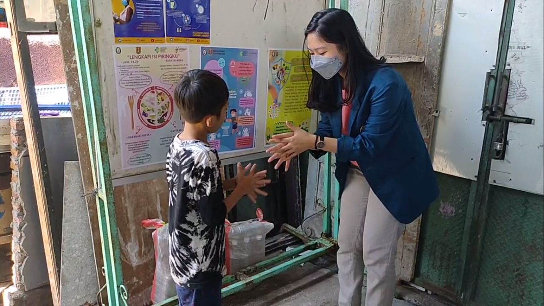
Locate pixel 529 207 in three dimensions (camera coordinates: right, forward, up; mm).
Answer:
(1103, 1744, -235)

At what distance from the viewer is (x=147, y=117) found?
1.60m

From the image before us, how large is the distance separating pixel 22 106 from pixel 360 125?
1.43 m

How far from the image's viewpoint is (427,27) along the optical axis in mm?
1968

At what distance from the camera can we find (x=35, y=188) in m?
1.85

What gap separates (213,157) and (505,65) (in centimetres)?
133

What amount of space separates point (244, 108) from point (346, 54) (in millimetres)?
583

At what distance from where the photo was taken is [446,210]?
2082 mm

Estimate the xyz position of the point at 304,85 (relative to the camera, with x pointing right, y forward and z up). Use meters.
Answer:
(0.17, 2.15, 0.36)

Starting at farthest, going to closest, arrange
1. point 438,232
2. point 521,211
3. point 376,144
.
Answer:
point 438,232 > point 521,211 > point 376,144

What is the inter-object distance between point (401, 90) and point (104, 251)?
4.26 ft

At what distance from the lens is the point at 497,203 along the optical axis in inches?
74.5

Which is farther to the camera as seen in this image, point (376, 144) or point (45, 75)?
point (45, 75)

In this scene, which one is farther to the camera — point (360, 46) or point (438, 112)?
point (438, 112)

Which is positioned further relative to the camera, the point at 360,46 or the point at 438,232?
the point at 438,232

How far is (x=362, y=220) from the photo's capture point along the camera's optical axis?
1.69 m

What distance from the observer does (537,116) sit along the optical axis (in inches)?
27.2

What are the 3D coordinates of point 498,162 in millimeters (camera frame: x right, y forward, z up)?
(1011, 1814, -42)

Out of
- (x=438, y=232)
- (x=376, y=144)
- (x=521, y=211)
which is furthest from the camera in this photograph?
(x=438, y=232)

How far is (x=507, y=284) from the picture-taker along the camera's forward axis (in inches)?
75.8

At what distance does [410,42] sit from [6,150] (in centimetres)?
202

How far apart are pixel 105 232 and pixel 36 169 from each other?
501mm

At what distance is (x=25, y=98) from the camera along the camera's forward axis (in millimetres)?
1729
